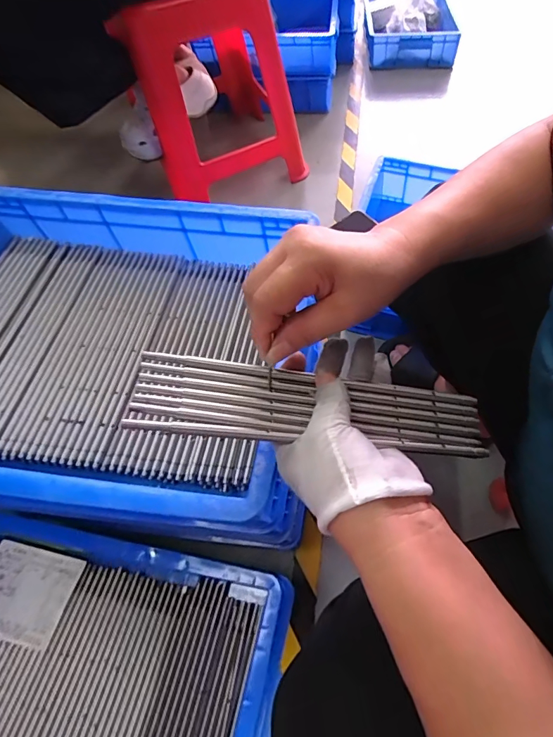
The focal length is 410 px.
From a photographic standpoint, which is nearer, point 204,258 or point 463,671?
point 463,671

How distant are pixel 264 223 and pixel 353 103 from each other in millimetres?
1034

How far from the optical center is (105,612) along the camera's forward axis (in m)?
0.576

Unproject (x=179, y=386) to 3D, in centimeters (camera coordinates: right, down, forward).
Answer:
(-6.1, 0.8, 29.4)

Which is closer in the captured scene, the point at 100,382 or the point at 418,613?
the point at 418,613

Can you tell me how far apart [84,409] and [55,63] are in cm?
70.3

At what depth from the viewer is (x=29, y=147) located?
1243 millimetres

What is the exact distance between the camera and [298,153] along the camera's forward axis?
99.1 cm

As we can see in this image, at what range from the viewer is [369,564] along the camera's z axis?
0.229m

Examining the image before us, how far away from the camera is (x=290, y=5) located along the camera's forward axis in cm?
112.4

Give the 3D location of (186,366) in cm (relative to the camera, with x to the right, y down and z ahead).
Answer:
(-5.9, -0.5, 30.1)

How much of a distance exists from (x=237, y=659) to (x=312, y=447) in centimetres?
40.7

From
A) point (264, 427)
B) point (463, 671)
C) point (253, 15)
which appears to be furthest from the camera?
point (253, 15)

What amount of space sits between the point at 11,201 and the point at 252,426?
41.8cm

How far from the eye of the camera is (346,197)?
3.304ft

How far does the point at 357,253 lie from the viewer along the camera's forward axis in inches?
9.80

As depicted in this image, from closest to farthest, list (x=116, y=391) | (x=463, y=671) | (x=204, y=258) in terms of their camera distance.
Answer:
(x=463, y=671)
(x=116, y=391)
(x=204, y=258)

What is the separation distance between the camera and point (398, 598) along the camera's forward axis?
8.67 inches

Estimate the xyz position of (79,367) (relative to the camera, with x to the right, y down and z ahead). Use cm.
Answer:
(-19.5, -0.8, 46.4)

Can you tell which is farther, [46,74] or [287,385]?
[46,74]

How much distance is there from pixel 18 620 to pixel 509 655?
0.560 m

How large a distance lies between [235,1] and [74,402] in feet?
2.517

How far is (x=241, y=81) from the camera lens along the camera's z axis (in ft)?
3.534
